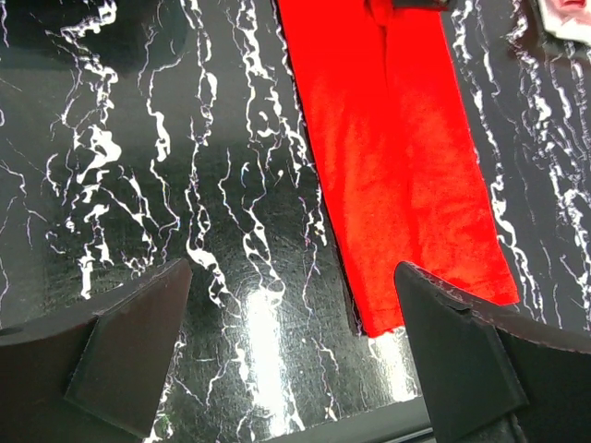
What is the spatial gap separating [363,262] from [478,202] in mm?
184

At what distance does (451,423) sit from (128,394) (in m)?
0.09

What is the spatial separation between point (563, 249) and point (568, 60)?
1.085 feet

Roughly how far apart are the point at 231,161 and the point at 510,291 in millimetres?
364

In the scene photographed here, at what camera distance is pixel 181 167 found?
1.174 feet

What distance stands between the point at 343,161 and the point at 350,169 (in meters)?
0.01

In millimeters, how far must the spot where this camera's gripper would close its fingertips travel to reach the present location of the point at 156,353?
59

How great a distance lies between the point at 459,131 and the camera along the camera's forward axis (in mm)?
468

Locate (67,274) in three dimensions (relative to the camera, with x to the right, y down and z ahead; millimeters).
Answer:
(-198, 43, 308)

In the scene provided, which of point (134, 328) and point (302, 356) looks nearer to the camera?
point (134, 328)

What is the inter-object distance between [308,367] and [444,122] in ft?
1.13

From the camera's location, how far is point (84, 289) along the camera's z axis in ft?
1.02

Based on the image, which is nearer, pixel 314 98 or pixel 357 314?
pixel 357 314

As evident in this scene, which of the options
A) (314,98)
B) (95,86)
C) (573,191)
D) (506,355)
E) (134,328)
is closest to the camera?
(506,355)

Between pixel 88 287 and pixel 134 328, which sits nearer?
pixel 134 328

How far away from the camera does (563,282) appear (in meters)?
0.48

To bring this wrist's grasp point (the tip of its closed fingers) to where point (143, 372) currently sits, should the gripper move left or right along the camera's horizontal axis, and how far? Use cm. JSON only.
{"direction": "left", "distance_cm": 4.3}

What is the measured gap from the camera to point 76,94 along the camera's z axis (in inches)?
13.46

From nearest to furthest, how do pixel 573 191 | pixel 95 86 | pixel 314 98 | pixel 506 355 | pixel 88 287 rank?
1. pixel 506 355
2. pixel 88 287
3. pixel 95 86
4. pixel 314 98
5. pixel 573 191

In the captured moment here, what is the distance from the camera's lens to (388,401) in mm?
373

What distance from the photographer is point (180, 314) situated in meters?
0.14

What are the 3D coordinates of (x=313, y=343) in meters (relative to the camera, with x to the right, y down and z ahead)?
(0.017, 0.119, 0.361)

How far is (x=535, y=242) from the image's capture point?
0.48m

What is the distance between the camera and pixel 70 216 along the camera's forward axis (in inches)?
12.53

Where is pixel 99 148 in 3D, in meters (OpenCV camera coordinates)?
(-0.187, -0.073, 0.338)

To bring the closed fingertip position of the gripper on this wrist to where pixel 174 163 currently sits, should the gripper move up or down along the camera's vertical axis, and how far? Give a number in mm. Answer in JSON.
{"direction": "up", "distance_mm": 80}

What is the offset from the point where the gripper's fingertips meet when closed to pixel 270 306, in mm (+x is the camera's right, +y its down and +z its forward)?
(-24, 62, 207)
